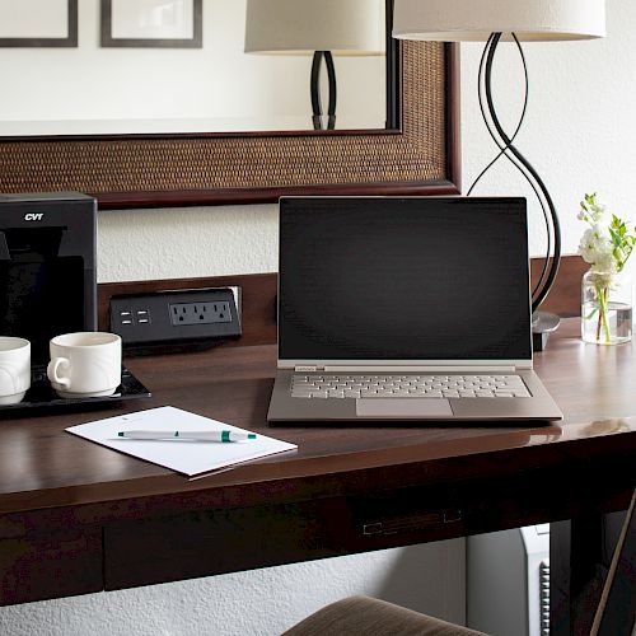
What is the distance between the camera and the white paper notepad?
196 centimetres
Edge to edge, how wide is the white coffee mug at (85, 364)?
9 centimetres
How far does the white paper notepad extend at its longest?
25 centimetres
need width of the laptop at (405, 312)
32 centimetres
Which of these is closer to the viewer: the pen at (191, 435) or the glass vase?
The pen
need width of the glass vase
7 centimetres
Let me know the depth of the white coffee mug at (85, 364).
209 centimetres
Determine whether the pen at (191, 435) or the laptop keyboard is larger by longest dimension.
The laptop keyboard
